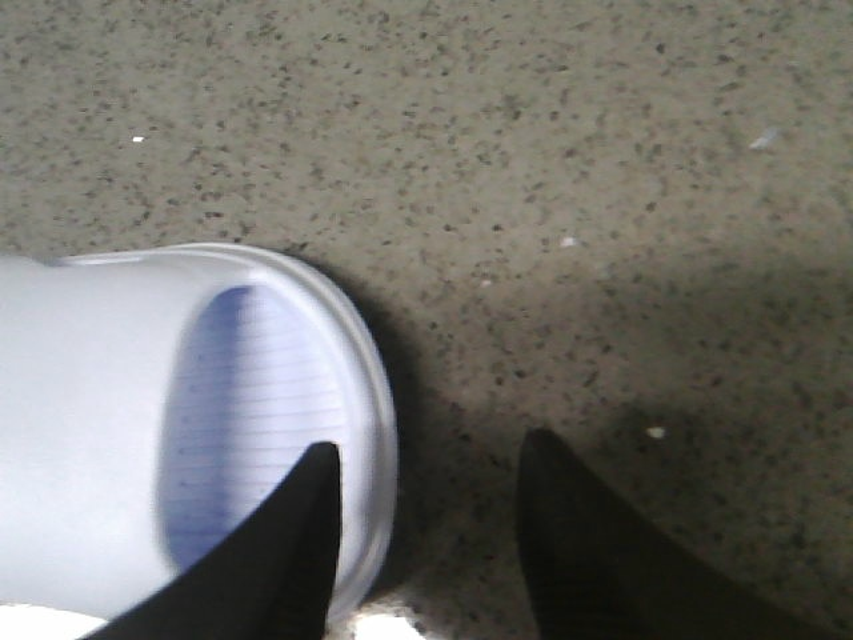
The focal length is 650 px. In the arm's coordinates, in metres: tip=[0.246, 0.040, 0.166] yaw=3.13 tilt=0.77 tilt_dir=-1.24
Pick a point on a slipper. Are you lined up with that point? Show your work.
Slipper: pixel (173, 376)
Where the gripper would land if lowered vertically: (495, 498)
Offset right in the picture ~ -0.063 m
Offset up in the picture ~ 0.027 m
Picture right, in the arm's axes = (cos(yaw), sin(yaw)) = (cos(3.13), sin(3.13)) = (-1.000, 0.012)
Picture up, in the arm's axes = (-sin(yaw), cos(yaw)) = (-0.012, -1.000)
Move = offset right * picture right + offset up * picture up = -0.063 * (-1.000, 0.012) + 0.027 * (-0.012, -1.000) = (0.063, -0.028) m
New position = tip + move = (0.246, 0.040) + (0.063, -0.028) = (0.309, 0.012) m
Distance to move = sqrt(0.063**2 + (-0.028)**2) = 0.069 m
Lined up (within 0.02 m)? 0.069 >= 0.02, so no
